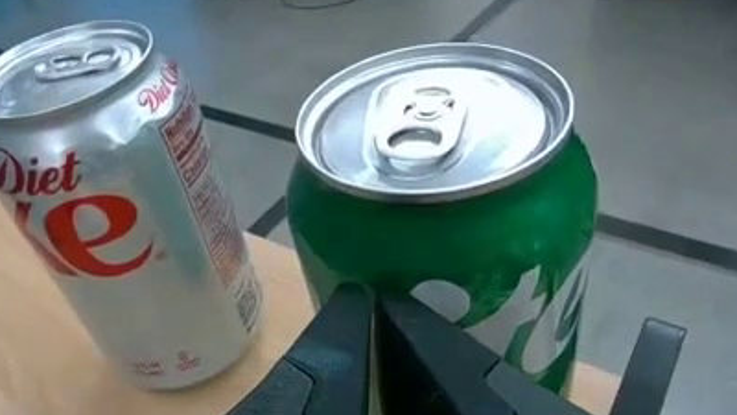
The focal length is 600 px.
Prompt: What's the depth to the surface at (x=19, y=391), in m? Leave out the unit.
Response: 0.23

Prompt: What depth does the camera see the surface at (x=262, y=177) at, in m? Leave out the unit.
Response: 1.99

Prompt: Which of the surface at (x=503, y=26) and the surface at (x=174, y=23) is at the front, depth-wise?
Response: surface at (x=503, y=26)

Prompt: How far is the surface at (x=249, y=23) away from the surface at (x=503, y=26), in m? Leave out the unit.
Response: 1.26

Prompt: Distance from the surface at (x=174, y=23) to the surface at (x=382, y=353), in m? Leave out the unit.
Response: 3.40

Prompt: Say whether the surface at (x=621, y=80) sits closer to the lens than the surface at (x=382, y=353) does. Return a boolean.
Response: false

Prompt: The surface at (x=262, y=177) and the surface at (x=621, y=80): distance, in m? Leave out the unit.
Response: 1.27

